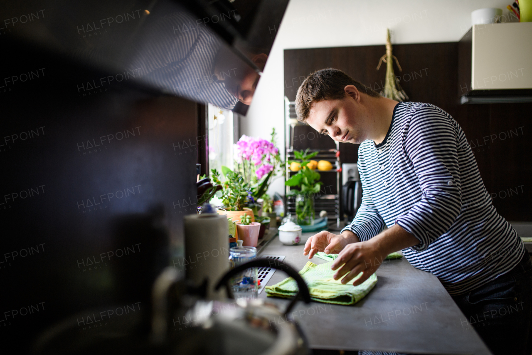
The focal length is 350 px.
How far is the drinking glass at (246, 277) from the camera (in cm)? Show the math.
Endpoints: (243, 246), (243, 297)
Actual span ≈ 13.1 cm
Apparent span = 297 - 246 = 51 px
Depth = focal length × actual span / apparent span = 350 × 13.1 / 51 = 89.9 cm
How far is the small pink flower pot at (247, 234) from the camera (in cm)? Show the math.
Endpoints: (254, 221), (254, 246)
Actual span ≈ 10.8 cm
Apparent span = 246 - 221 = 25 px
Depth = focal length × actual span / apparent span = 350 × 10.8 / 25 = 151.2 cm
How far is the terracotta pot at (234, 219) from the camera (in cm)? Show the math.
Endpoints: (218, 209), (239, 239)
Actual span ≈ 16.3 cm
Apparent span = √((239 - 218)² + (239 - 209)²) = 37 px
Depth = focal length × actual span / apparent span = 350 × 16.3 / 37 = 154.2 cm
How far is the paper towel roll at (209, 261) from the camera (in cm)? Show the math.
Endpoints: (207, 213), (210, 297)
Actual span ≈ 18.2 cm
Apparent span = √((210 - 207)² + (297 - 213)²) = 84 px
Depth = focal length × actual span / apparent span = 350 × 18.2 / 84 = 75.8 cm
